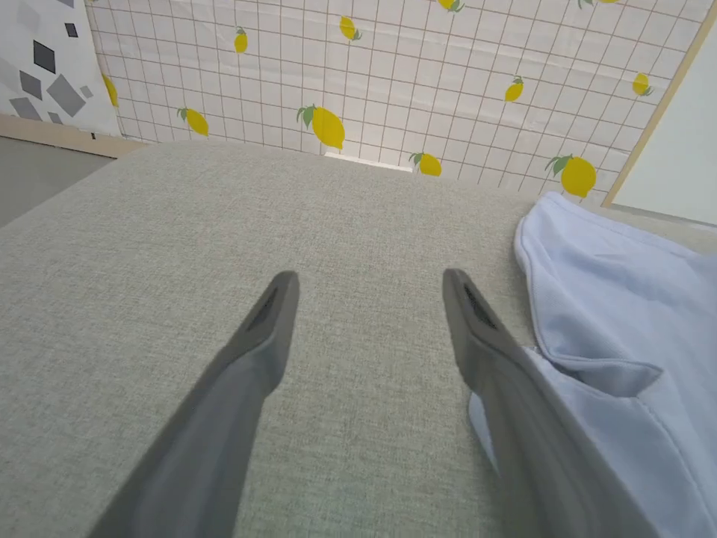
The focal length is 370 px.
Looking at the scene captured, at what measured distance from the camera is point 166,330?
7.31 inches

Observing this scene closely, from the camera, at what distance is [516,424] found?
0.07 meters

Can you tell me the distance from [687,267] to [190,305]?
34.4 cm

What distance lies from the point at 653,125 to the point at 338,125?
2.192 ft

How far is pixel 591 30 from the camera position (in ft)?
2.12

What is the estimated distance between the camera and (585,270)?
25.6 centimetres

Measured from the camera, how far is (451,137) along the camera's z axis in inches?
31.98

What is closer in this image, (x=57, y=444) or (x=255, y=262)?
(x=57, y=444)

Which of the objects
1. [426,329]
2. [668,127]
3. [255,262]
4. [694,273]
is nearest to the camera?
[426,329]

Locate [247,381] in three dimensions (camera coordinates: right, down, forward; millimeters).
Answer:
(-23, 23, 75)

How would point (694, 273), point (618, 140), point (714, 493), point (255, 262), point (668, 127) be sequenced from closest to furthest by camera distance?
point (714, 493)
point (255, 262)
point (694, 273)
point (618, 140)
point (668, 127)

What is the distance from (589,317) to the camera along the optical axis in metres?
0.18

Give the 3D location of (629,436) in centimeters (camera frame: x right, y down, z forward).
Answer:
(10.5, 6.5, 14.0)

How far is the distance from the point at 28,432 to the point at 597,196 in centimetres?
100.4

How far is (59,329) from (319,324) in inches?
5.22

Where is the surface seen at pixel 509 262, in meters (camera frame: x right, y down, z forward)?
(0.106, -0.005, 0.254)

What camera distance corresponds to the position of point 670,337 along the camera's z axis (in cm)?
21.1

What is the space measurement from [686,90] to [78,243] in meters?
1.20

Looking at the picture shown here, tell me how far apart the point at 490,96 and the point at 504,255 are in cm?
62.4

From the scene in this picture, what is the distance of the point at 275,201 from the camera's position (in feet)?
0.95

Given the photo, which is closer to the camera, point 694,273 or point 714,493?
point 714,493

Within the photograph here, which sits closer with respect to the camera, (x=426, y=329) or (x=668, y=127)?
(x=426, y=329)

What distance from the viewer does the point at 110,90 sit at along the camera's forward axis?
2.865ft
